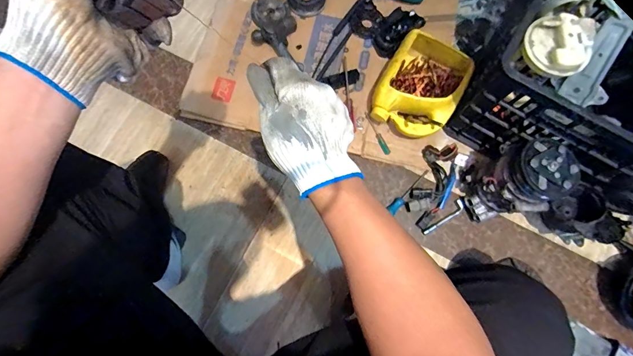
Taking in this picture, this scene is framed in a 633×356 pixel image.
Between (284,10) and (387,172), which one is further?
(284,10)

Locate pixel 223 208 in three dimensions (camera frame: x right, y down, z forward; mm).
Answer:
(-218, 72, 807)

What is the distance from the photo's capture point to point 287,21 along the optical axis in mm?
903

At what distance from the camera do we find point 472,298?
0.334 metres

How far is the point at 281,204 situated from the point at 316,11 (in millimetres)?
537

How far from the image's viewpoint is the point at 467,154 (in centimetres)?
85.2

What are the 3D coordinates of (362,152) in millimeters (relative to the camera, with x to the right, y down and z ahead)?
(112, -63, 839)

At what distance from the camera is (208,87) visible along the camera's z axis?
850 mm

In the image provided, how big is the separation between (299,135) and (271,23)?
2.366 feet

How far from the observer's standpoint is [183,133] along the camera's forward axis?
0.841 m

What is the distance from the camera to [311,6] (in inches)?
36.57

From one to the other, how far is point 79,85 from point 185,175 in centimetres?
55.7

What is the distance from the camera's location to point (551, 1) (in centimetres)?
85.2

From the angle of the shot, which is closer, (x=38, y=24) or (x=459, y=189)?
(x=38, y=24)

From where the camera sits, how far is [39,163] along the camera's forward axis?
27.7cm

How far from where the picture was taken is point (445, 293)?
0.873ft

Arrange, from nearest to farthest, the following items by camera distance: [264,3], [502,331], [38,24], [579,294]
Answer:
[38,24] → [502,331] → [579,294] → [264,3]

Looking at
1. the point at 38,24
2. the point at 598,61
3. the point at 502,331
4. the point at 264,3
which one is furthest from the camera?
the point at 264,3

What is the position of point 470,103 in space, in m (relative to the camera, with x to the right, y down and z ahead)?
(0.331, -0.161, 0.740)

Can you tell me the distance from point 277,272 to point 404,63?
605mm

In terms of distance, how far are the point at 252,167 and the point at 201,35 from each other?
1.299 ft

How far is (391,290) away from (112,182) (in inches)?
14.08

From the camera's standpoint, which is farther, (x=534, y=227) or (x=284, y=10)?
(x=284, y=10)
